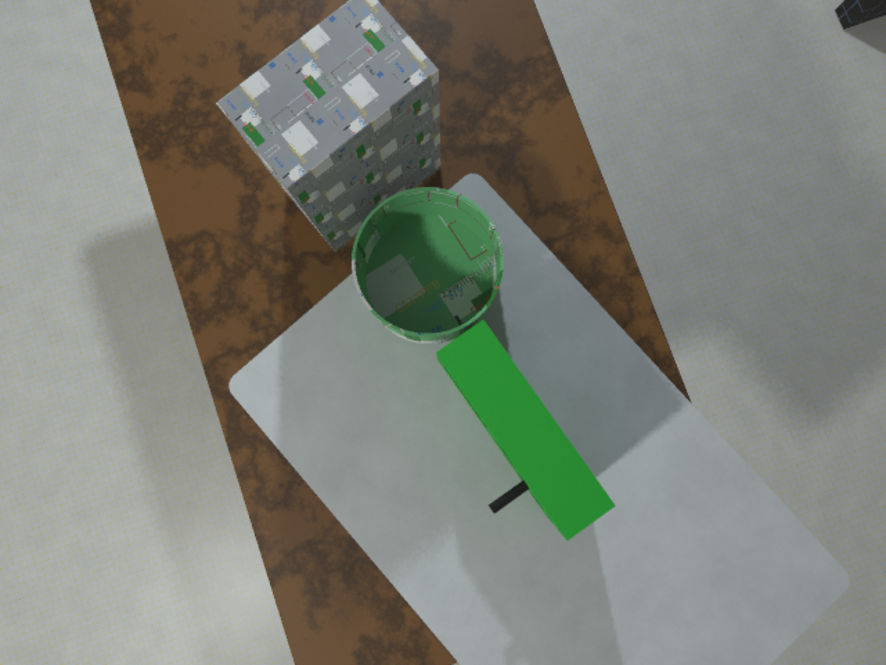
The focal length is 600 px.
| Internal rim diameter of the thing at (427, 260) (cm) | 14 |
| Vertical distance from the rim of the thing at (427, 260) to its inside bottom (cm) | 8 |
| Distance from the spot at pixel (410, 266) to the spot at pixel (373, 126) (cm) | 21 |
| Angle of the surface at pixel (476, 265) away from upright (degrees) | 90 |
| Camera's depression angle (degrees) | 84 |
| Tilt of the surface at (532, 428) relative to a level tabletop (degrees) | 0 |
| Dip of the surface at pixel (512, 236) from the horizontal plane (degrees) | 0 |
